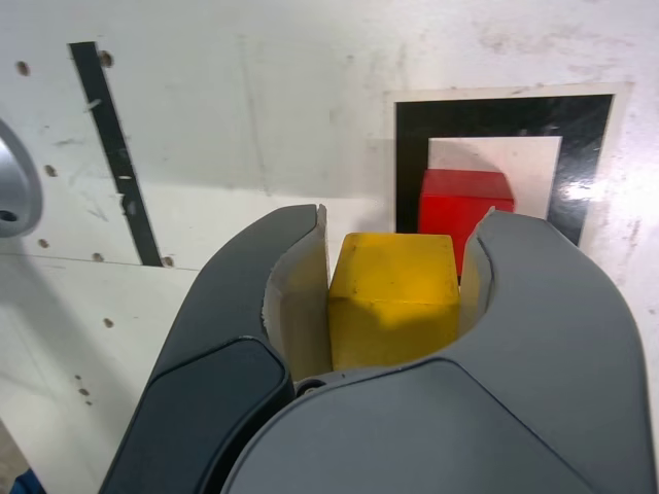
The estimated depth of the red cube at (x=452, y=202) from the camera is 17.9 centimetres.
